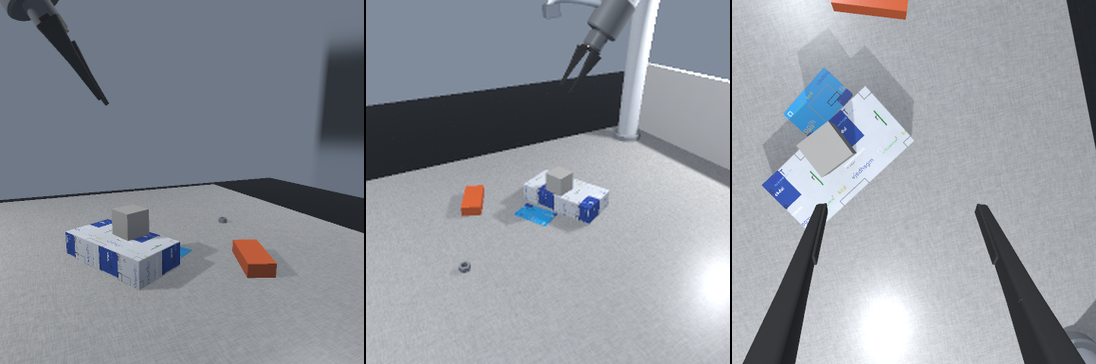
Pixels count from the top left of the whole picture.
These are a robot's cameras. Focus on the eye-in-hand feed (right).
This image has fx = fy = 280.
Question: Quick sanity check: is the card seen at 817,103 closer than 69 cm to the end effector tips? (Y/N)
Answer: Y.

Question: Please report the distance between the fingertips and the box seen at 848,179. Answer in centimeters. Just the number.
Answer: 21.7

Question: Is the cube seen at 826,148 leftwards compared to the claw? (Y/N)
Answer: Y.

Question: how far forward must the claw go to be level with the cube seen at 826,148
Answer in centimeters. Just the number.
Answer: 15.4

